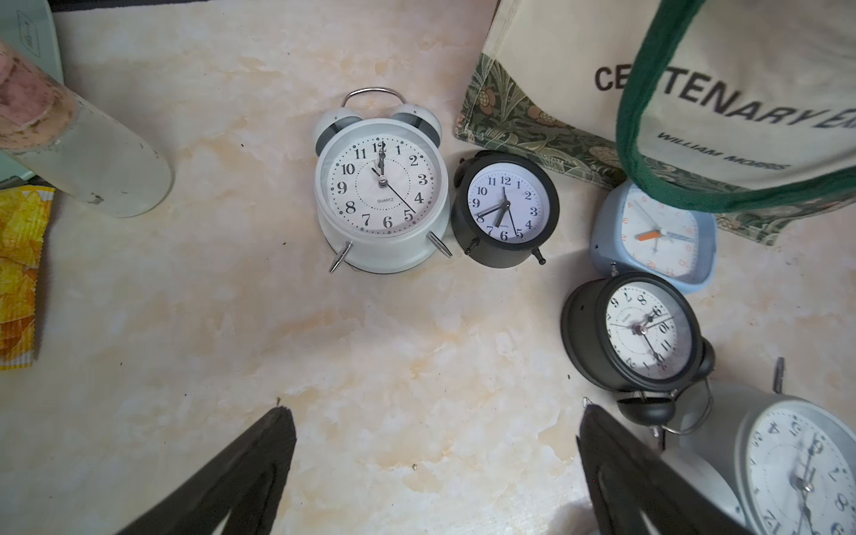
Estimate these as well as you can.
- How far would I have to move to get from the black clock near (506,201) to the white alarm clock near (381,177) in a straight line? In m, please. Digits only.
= 0.106
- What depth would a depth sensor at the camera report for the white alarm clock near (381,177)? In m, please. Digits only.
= 0.231
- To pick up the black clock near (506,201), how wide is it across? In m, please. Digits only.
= 0.089
